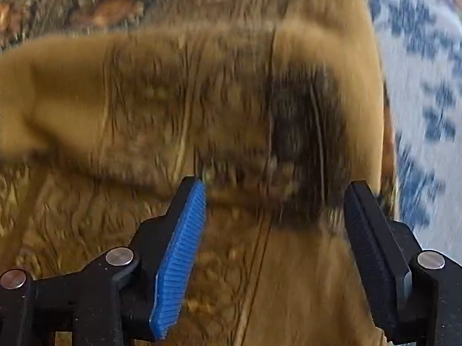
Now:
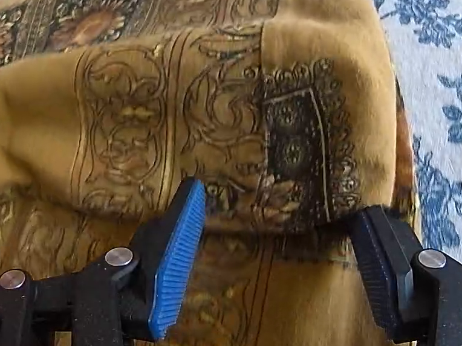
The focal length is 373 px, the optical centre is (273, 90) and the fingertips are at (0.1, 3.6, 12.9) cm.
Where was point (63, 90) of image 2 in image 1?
[92, 69]
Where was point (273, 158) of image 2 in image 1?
[276, 143]
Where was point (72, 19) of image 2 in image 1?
[92, 2]
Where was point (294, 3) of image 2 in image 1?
[302, 11]
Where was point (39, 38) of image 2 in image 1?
[58, 17]
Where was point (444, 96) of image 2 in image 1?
[424, 101]
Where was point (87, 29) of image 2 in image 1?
[106, 13]
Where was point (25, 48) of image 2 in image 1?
[43, 25]
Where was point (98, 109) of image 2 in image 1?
[122, 88]
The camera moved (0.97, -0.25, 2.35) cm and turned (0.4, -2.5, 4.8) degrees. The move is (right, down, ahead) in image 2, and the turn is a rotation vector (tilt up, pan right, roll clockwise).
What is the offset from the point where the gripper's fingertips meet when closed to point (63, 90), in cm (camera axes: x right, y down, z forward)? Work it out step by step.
Same point in image 1: (92, 69)
Lens distortion: too large to triangulate
Depth by eye: about 13.6 cm
Right of the camera: about -8.6 cm
Down from the camera: about 0.0 cm
From the fingertips = (right, down, depth) - fingertips = (-8.6, 0.0, 13.6) - (0.1, 3.6, 12.9) = (-8.7, -3.6, 0.7) cm
Would the fingertips close on that exact spot? no
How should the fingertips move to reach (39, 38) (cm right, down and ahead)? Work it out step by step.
Same point in image 1: (58, 17)
Lens distortion: too large to triangulate
Depth by eye: about 20.4 cm
Right of the camera: about -15.0 cm
Down from the camera: about -3.4 cm
From the fingertips = (right, down, depth) - fingertips = (-15.0, -3.4, 20.4) - (0.1, 3.6, 12.9) = (-15.1, -7.0, 7.5) cm
Would the fingertips close on that exact spot? no
